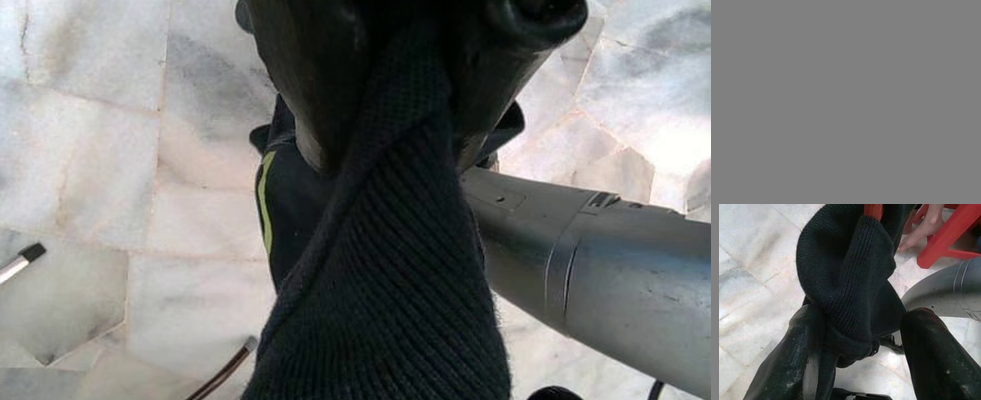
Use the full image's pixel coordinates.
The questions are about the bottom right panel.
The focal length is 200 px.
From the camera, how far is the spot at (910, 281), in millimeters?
Roughly 933 mm
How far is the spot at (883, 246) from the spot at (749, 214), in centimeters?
Roughly 103.2 cm
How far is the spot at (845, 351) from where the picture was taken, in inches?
Roughly 3.6 in
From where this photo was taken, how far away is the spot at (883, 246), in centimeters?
Roughly 8.9 cm
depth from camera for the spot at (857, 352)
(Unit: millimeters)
Roughly 94 mm
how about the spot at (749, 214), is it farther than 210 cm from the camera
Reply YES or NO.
NO
